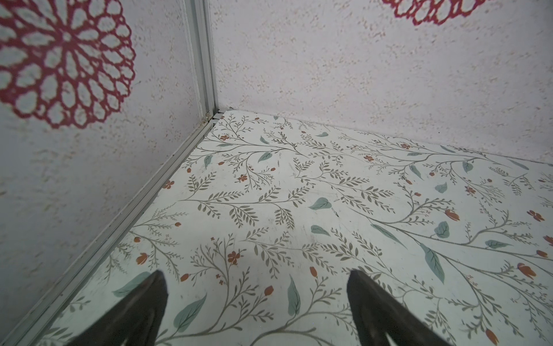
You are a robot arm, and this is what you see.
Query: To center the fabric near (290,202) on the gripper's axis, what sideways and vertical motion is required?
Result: right by 4.4 cm, then down by 6.6 cm
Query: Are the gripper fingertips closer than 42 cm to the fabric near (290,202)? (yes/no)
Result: yes
